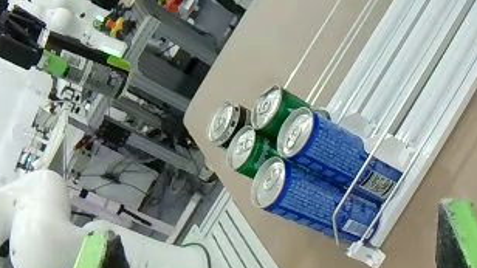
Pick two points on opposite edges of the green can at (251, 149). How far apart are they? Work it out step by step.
Physical size ≈ 4.9 cm
Opposite edges: (233, 168), (265, 136)
Size in the image = √((265 − 233)² + (168 − 136)²) = 45 px
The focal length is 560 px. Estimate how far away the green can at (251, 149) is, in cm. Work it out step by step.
Depth = focal length × physical size / size in the image = 560 × 4.9 / 45 = 61.0 cm
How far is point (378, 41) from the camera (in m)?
0.74
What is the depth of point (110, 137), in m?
2.82
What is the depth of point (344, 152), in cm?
53.5
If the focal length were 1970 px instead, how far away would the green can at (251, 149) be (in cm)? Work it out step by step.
Depth = focal length × physical size / size in the image = 1970 × 4.9 / 45 = 214.5 cm
